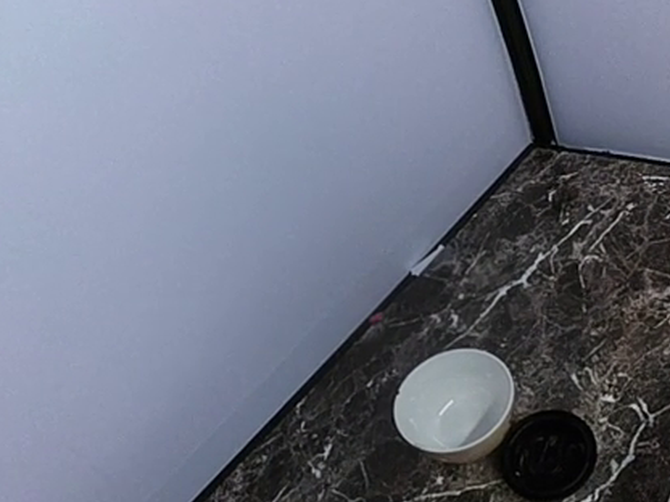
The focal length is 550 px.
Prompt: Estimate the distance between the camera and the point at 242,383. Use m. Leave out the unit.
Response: 0.650

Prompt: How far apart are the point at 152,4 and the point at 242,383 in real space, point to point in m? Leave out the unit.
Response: 0.438

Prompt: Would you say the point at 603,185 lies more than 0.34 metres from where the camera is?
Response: Yep

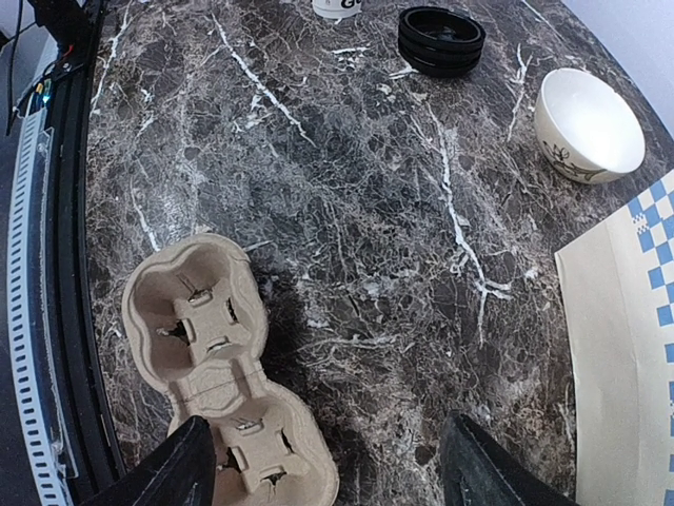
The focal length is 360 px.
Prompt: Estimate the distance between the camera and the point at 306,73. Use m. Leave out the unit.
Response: 0.346

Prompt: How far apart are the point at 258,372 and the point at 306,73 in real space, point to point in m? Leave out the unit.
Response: 0.295

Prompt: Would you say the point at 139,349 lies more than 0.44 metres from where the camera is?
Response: Nope

